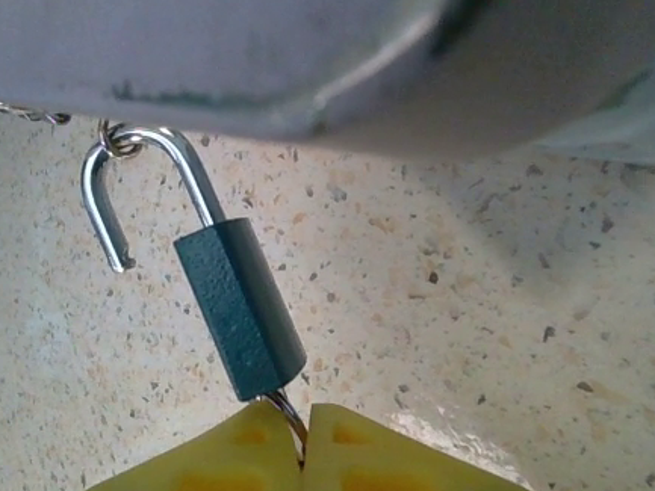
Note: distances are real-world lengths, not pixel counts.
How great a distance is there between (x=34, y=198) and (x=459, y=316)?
201mm

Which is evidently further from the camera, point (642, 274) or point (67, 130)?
point (67, 130)

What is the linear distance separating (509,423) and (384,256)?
0.04 meters

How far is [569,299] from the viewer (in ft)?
0.30

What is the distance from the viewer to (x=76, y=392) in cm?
21.5

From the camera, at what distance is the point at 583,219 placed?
90 mm

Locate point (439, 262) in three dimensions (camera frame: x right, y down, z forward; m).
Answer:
(0.020, 0.003, 0.107)

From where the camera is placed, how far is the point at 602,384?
0.292 feet

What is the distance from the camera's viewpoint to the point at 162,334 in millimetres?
172

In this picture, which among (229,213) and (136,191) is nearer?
(229,213)

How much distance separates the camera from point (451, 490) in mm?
68

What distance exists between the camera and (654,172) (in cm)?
8.3

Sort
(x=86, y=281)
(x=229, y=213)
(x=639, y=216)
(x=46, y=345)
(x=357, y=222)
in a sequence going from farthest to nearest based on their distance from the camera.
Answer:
(x=46, y=345) → (x=86, y=281) → (x=229, y=213) → (x=357, y=222) → (x=639, y=216)

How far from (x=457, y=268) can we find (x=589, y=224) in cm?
2.3

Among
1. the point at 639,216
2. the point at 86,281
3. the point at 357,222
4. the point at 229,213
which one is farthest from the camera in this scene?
the point at 86,281

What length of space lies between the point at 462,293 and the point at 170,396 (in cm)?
10.1

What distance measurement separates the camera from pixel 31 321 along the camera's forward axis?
0.805ft

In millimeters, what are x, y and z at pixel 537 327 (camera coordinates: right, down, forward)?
(33, 13, 95)

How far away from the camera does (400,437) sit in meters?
0.08

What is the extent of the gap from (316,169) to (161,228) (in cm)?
6.5

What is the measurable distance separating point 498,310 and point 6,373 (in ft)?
0.82

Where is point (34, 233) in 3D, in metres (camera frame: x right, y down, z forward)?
(-0.123, -0.005, 0.241)

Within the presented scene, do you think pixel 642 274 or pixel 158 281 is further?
pixel 158 281
